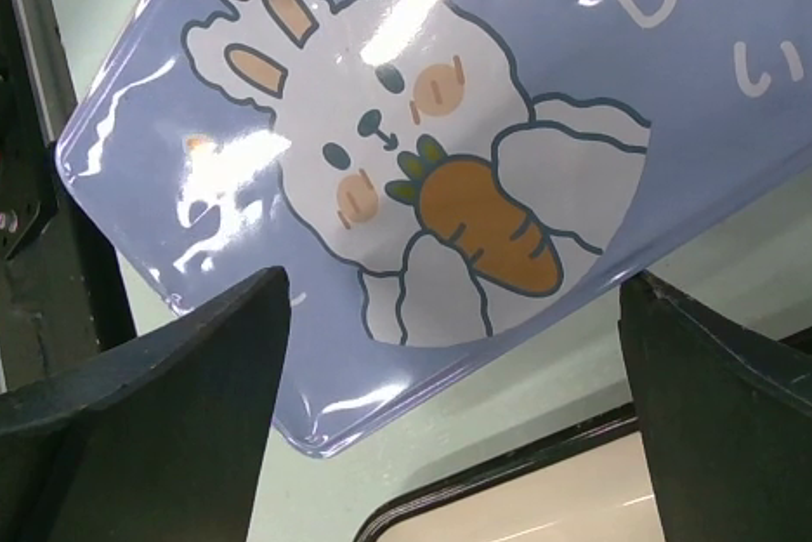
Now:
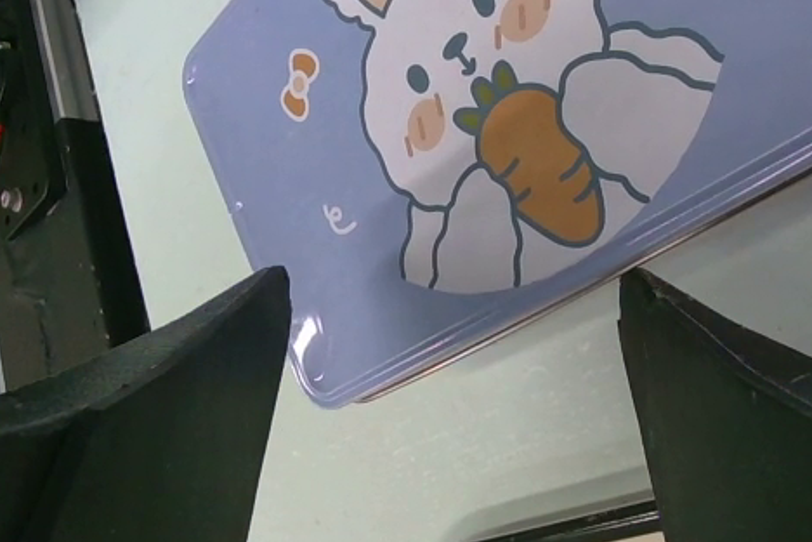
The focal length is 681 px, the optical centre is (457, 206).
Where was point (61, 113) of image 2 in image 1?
[51, 138]
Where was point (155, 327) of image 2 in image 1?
[146, 332]
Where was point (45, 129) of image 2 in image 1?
[37, 152]
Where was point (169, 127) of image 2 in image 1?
hidden
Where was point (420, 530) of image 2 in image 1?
[377, 490]
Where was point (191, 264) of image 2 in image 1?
hidden
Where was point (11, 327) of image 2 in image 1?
[11, 342]
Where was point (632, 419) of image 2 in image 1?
[548, 365]
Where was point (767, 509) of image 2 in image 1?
on the gripper
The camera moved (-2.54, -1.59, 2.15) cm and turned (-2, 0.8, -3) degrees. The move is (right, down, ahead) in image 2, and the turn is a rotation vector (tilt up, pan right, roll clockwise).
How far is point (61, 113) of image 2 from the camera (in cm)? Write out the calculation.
Match in image 1: (51, 138)
Lens distortion: small
Corrected for the turn = (51, 138) rotated by (2, -0.8, 3) degrees = (41, 91)
Disparity in y = 91 - 113 = -22 px
Pixels from centre = 91 - 206 = -115 px
Depth = (focal length * move down - pixels from centre * move ahead) / disparity = (681 * (-1.59) - (-115) * 2.15) / (-22) = (-1082.79 - (-247.25)) / (-22) = -835.54 / (-22) = 38.0 cm
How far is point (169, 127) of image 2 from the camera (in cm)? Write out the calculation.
Match in image 1: hidden, so can't triangulate
Depth ≈ 32.3 cm
